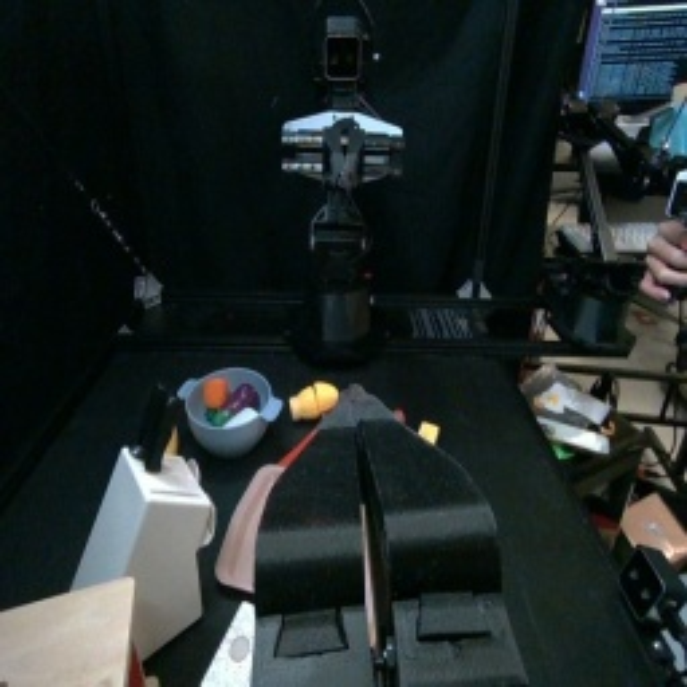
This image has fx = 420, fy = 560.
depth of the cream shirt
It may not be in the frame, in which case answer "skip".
skip
